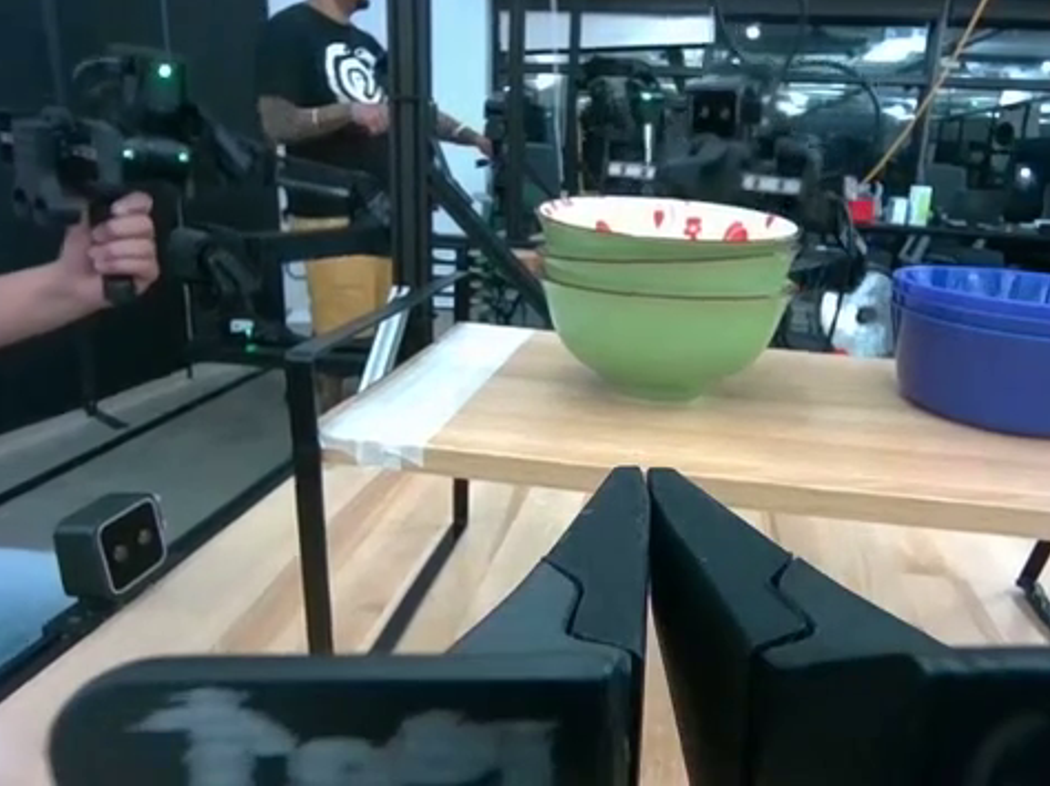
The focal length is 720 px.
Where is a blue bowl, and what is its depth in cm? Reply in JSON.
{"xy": [1011, 384], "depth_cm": 29.4}
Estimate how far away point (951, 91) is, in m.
3.10
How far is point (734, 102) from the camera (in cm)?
59.1
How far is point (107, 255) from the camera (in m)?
0.51
